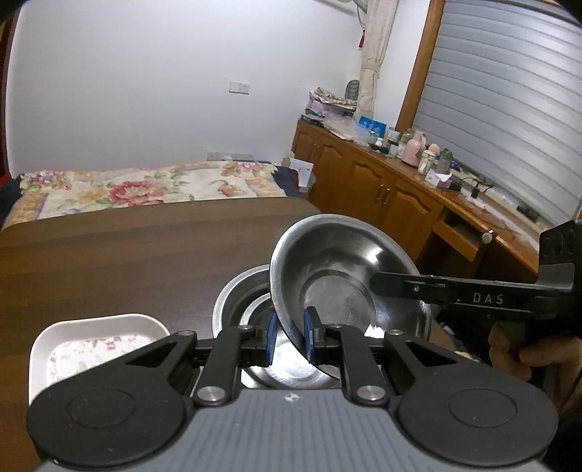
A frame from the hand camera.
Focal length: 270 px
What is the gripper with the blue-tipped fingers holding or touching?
a metal bowl
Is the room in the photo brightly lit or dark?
brightly lit
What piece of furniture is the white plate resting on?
table
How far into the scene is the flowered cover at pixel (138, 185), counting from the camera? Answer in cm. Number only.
105
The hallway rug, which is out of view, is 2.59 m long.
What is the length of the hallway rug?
2.59 m
